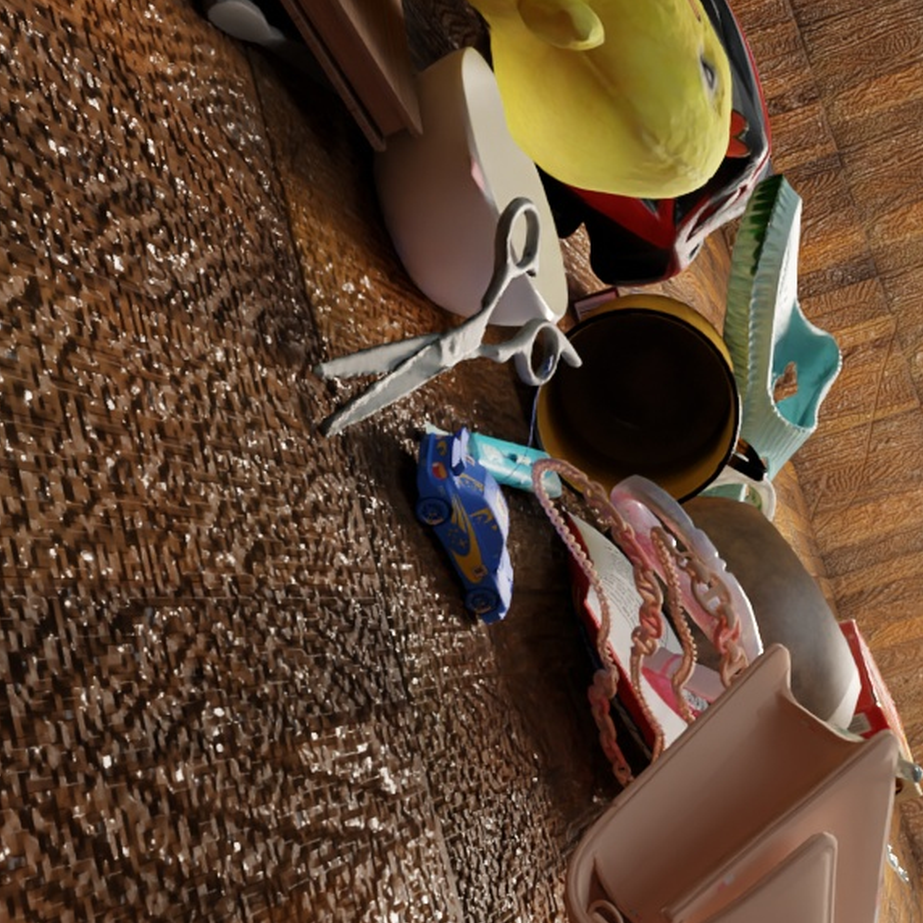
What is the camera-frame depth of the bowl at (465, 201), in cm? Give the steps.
Edge pixels: (430, 65), (517, 327)
Actual size parallel to the image plane ≈ 11.2 cm
Size in pixels = √((517 - 430)² + (327 - 65)²) = 276 px
Focal length ≈ 1480 px
Depth = focal length × actual size / size in pixels = 1480 × 11.2 / 276 = 60.1 cm
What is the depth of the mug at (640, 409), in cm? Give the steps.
Edge pixels: (533, 400), (740, 400)
Actual size parallel to the image plane ≈ 10.6 cm
Size in pixels = 740 - 533 = 207 px
Depth = focal length × actual size / size in pixels = 1480 × 10.6 / 207 = 75.8 cm
